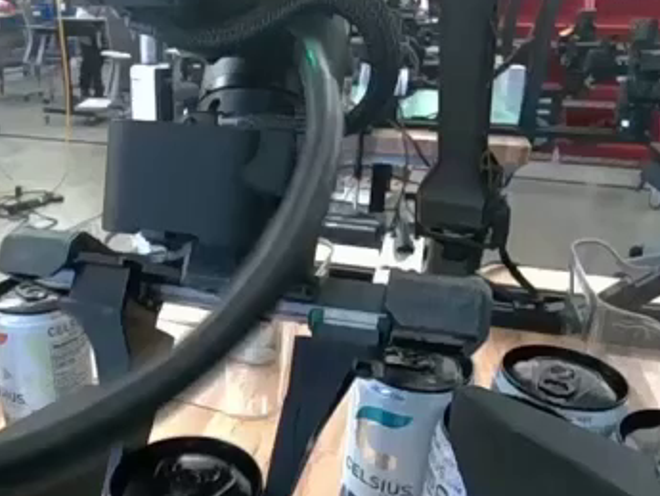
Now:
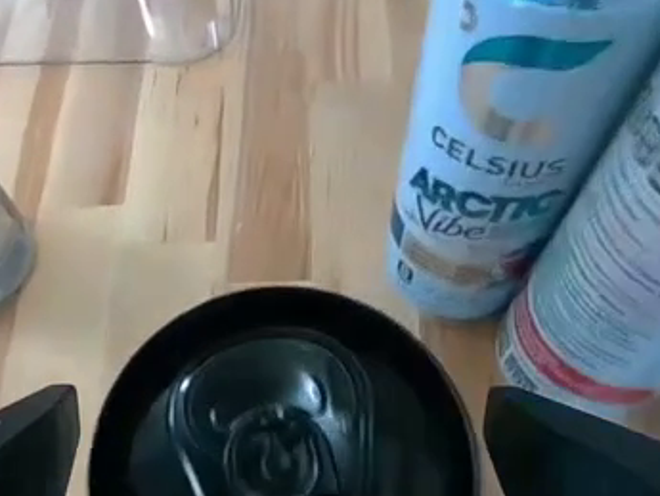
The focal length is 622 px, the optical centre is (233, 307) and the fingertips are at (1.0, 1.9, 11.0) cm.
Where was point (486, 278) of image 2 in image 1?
out of view
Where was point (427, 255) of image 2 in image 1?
out of view
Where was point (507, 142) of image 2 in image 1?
[377, 466]
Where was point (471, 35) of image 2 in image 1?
[360, 405]
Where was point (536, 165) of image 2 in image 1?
[395, 486]
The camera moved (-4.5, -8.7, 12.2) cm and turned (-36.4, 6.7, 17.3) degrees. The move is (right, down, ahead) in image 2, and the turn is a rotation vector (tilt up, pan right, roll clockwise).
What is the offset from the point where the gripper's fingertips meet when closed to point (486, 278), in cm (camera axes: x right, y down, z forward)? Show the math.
In image 1: out of view, so can't triangulate
Depth ≈ 21.8 cm
Right of the camera = (x - centre x) × depth / focal length = (486 - 233) × 21.8 / 622 = 8.9 cm
Down from the camera = (y - centre y) × depth / focal length = (278 - 307) × 21.8 / 622 = -1.0 cm
Offset = (right, down, depth) - fingertips = (8.9, -1.0, 21.8) - (1.0, 1.9, 11.0) = (7.9, -2.9, 10.8) cm
Between the fingers? no
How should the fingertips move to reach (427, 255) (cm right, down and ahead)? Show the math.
In image 1: out of view, so can't triangulate
Depth ≈ 21.8 cm
Right of the camera = (x - centre x) × depth / focal length = (427 - 233) × 21.8 / 622 = 6.8 cm
Down from the camera = (y - centre y) × depth / focal length = (255 - 307) × 21.8 / 622 = -1.8 cm
Offset = (right, down, depth) - fingertips = (6.8, -1.8, 21.8) - (1.0, 1.9, 11.0) = (5.8, -3.7, 10.8) cm
Between the fingers? no
